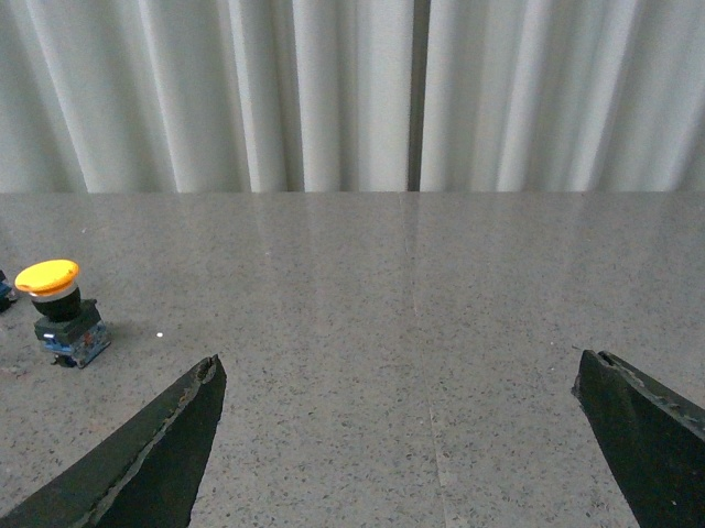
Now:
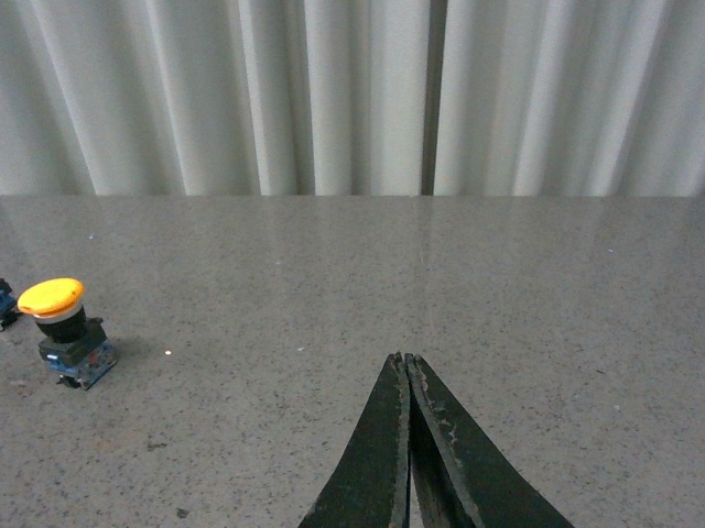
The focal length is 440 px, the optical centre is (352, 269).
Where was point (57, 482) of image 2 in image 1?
[52, 451]
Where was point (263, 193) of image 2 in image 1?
[254, 190]
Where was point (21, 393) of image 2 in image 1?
[15, 373]
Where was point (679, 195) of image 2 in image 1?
[655, 190]
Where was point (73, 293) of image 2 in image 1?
[69, 272]
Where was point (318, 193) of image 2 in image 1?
[308, 189]
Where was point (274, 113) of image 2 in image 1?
[264, 112]
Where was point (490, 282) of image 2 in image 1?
[473, 269]
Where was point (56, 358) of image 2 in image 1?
[53, 336]
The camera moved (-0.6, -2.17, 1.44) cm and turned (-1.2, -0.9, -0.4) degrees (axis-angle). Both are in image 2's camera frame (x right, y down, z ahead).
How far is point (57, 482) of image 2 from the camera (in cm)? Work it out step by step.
Match in image 1: (52, 451)
Lens distortion: small
With the camera's turn undone = (52, 451) rotated by (1.2, 0.9, 0.4) degrees = (63, 436)
Disparity in y = 436 − 482 = -46 px
Pixels from centre = 436 − 269 = 167 px
Depth = (focal length × move down − pixels from centre × move ahead) ÷ disparity = (440 × (-2.17) − 167 × 1.44) ÷ (-46) = (-954.8 − 240.48) ÷ (-46) = -1195.28 ÷ (-46) = 26.0 cm
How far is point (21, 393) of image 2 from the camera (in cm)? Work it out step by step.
Match in image 1: (15, 373)
Lens distortion: small
With the camera's turn undone = (15, 373) rotated by (1.2, 0.9, 0.4) degrees = (27, 360)
Disparity in y = 360 − 393 = -33 px
Pixels from centre = 360 − 269 = 91 px
Depth = (focal length × move down − pixels from centre × move ahead) ÷ disparity = (440 × (-2.17) − 91 × 1.44) ÷ (-33) = (-954.8 − 131.04) ÷ (-33) = -1085.84 ÷ (-33) = 32.9 cm
